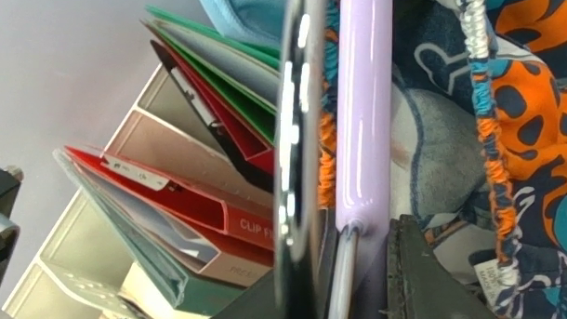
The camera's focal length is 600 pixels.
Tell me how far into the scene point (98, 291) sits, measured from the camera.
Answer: approximately 569 millimetres
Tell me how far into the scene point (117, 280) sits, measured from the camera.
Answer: approximately 603 millimetres
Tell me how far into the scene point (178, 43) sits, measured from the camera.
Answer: approximately 509 millimetres
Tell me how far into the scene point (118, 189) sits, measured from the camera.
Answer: approximately 461 millimetres
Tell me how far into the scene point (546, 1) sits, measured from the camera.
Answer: approximately 193 millimetres
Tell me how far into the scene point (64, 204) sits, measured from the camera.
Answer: approximately 591 millimetres
